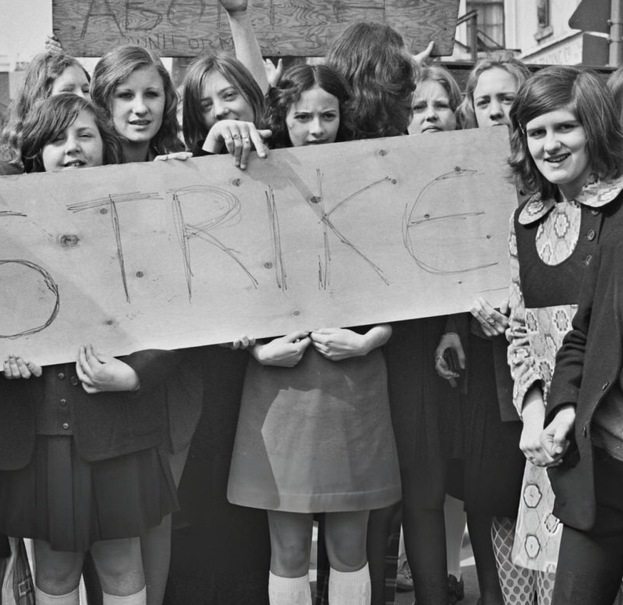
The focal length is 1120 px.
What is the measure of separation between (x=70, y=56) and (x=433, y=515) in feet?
8.45

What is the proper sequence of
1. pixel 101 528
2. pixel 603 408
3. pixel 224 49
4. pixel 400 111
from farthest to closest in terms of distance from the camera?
pixel 224 49 > pixel 400 111 > pixel 101 528 > pixel 603 408

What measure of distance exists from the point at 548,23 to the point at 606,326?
20265 millimetres

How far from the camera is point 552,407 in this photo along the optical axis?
3009 mm

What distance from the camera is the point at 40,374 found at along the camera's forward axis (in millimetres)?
3453

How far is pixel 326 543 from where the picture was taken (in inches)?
145

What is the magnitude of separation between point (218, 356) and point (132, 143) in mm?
824

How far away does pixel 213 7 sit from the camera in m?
5.62

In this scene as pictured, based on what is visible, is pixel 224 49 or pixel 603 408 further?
pixel 224 49

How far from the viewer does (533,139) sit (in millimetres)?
3442

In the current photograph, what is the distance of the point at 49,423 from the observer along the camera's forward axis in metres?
3.43

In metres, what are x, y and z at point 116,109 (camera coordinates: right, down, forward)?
(-0.69, -0.68, 3.97)

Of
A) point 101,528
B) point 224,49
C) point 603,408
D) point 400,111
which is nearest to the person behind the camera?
point 603,408

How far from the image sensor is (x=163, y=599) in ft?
13.8

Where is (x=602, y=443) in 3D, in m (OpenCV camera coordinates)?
(0.74, 0.36, 2.90)

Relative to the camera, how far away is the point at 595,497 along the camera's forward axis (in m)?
2.84

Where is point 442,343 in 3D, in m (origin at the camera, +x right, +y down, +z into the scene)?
(0.46, 0.14, 3.95)

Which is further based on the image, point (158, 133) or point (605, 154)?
point (158, 133)

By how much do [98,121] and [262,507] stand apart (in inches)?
54.3

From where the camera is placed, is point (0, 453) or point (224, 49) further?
point (224, 49)

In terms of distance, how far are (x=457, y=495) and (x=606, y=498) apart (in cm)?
141

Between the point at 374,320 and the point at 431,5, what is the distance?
273cm

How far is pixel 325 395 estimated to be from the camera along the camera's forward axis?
11.8 ft
